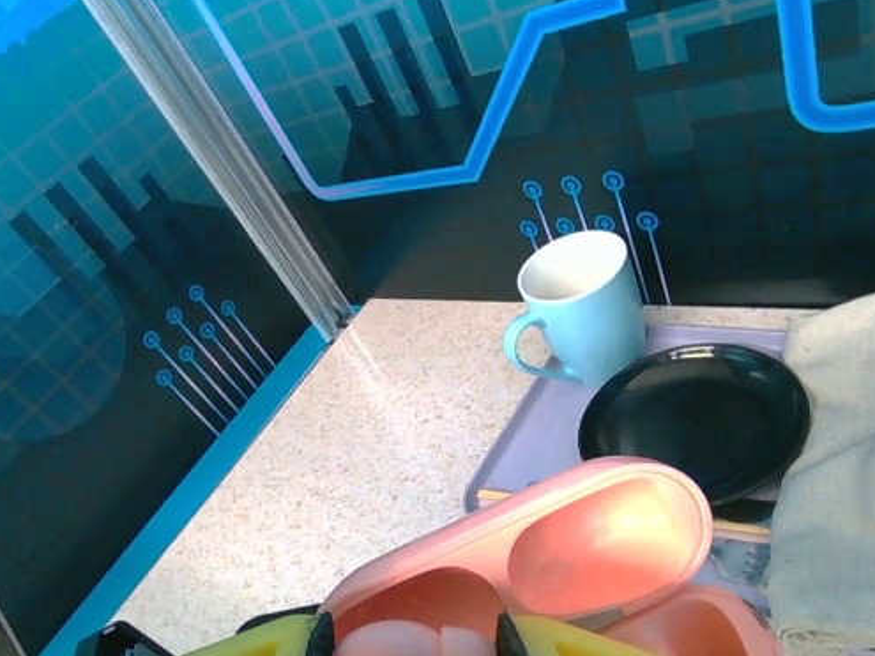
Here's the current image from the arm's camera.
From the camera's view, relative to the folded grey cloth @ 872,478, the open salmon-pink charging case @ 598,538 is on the left.
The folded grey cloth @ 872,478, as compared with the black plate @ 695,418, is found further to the right in the image.
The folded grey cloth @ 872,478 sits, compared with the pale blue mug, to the right in the photo.
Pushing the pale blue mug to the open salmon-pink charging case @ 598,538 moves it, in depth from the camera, closer
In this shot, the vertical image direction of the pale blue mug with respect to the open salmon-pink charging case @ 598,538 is up.
